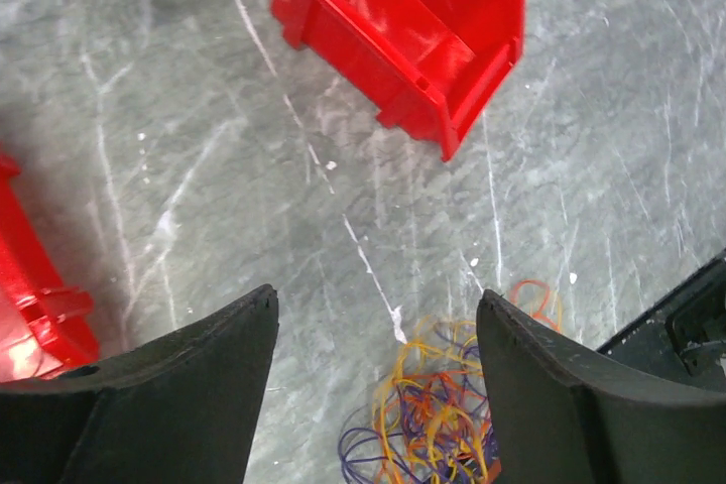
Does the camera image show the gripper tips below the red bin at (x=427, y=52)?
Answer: yes
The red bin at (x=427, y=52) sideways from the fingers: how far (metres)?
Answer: 0.030 metres to the right
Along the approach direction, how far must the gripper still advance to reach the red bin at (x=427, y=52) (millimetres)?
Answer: 271 millimetres
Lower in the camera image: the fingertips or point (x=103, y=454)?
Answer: point (x=103, y=454)
